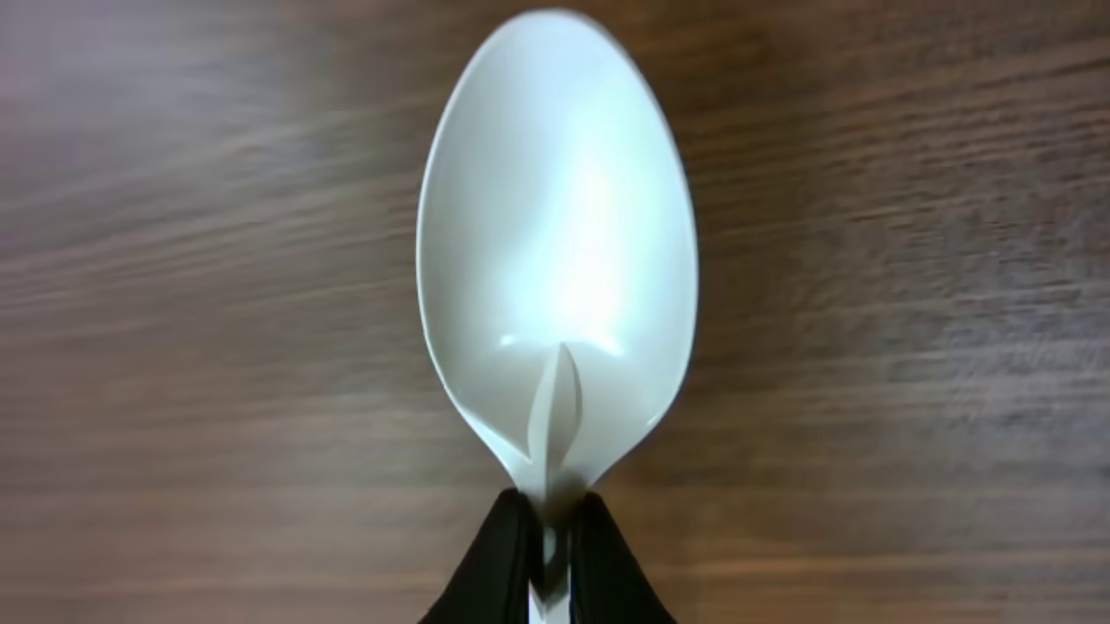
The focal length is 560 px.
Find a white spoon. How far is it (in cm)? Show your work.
Position in the image: (557, 240)
Edge pixels: (417, 261), (696, 261)
Size in the image = 696 − 417 = 279 px
Physical size ≈ 4.5 cm
Distance from the camera = focal length × physical size ÷ size in the image = 560 × 4.5 ÷ 279 = 9.0 cm
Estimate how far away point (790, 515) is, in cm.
11.3
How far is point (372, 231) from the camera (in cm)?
10.4
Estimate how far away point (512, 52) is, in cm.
7.9
